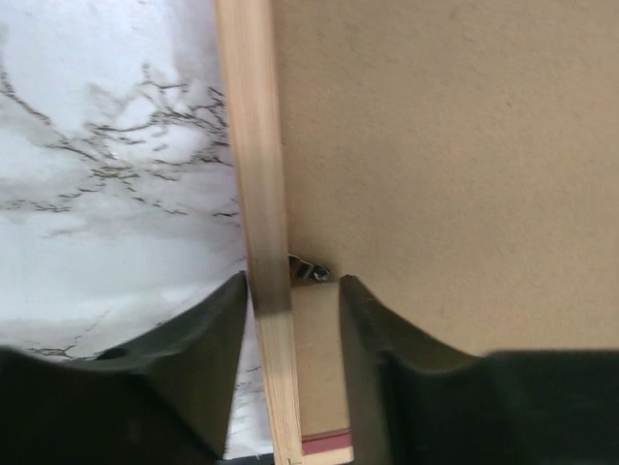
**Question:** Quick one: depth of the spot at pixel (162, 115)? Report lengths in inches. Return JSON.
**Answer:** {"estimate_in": 5.0}

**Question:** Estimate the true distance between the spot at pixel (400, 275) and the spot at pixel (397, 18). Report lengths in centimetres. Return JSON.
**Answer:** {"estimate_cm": 10.0}

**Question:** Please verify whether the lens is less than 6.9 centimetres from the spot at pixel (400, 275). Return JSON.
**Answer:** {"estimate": false}

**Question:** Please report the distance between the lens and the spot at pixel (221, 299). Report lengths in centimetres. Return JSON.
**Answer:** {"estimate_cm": 11.0}

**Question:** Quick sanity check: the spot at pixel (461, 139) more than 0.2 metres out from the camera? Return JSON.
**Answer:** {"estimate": false}

